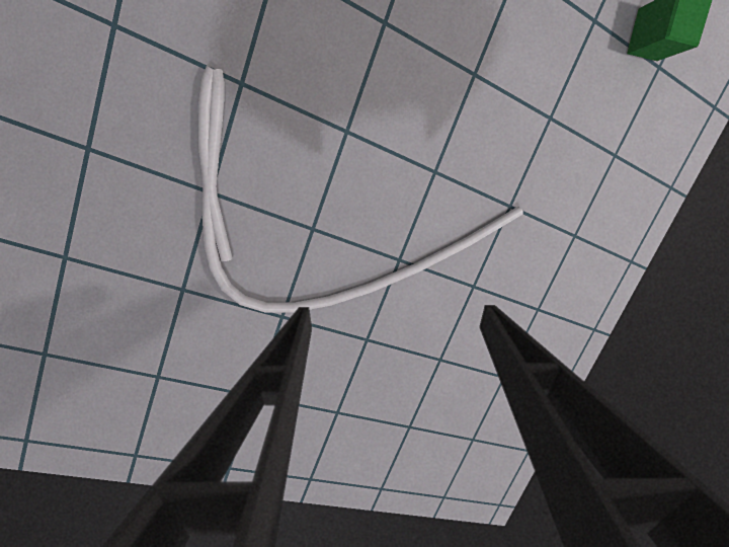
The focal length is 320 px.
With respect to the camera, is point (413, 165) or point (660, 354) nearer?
point (413, 165)

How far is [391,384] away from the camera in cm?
23.1

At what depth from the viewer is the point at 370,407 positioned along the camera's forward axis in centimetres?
23.2

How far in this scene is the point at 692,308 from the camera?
274mm

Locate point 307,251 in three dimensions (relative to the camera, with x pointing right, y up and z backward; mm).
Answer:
(-35, 13, -194)

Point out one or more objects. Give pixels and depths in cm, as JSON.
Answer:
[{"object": "block", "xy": [668, 27], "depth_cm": 17.9}]

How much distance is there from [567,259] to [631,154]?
8.2 cm

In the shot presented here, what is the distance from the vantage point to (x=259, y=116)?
0.562 ft

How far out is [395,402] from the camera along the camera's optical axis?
0.235 meters

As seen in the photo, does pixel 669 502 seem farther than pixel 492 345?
No

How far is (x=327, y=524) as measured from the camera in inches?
10.04

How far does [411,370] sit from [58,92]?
250mm

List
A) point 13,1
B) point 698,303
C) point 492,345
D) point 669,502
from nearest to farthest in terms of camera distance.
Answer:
1. point 669,502
2. point 492,345
3. point 13,1
4. point 698,303

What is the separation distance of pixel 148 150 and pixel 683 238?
0.376m

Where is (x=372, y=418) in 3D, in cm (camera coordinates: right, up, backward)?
(0.6, -10.7, -23.5)

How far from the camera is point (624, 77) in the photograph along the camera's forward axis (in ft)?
0.676

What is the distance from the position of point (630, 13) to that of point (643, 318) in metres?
0.220

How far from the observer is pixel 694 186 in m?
0.242
